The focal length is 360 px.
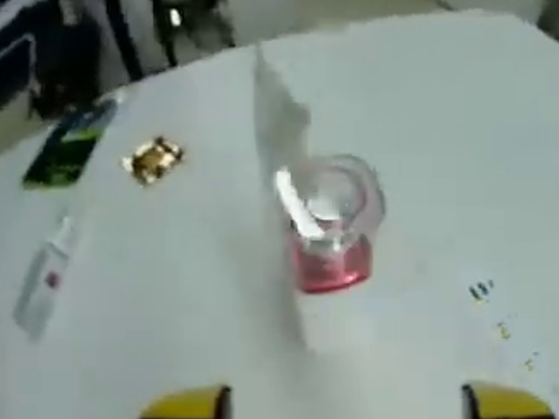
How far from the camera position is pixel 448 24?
22.13 inches

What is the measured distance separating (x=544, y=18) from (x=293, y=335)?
9.450 feet

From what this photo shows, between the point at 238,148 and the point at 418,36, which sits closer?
the point at 238,148

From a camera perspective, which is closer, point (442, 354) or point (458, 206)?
point (442, 354)

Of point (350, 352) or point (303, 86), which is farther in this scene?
point (303, 86)

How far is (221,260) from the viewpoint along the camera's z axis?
311 millimetres

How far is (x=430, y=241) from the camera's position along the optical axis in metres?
0.299

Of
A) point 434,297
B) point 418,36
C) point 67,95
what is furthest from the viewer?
point 67,95

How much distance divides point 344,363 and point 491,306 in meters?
0.133

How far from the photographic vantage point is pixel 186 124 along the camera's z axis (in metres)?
0.429

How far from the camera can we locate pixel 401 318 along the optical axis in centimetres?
26.1

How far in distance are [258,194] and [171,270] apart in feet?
0.362

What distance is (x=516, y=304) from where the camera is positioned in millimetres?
251

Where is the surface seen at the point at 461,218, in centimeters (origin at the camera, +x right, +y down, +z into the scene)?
(17.1, 0.8, 30.9)

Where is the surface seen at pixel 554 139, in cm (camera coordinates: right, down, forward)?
(35.5, -10.0, 36.6)

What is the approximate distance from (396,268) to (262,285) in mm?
113

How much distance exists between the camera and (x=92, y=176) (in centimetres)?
39.8

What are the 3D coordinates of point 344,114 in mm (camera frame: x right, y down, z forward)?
(75, -114, 411)

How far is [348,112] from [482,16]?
1.621 ft

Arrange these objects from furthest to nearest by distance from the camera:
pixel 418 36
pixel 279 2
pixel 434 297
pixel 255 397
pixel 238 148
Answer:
pixel 279 2
pixel 418 36
pixel 238 148
pixel 434 297
pixel 255 397

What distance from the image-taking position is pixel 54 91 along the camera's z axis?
1.526 metres

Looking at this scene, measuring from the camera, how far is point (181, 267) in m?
0.312

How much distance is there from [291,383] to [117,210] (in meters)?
0.251
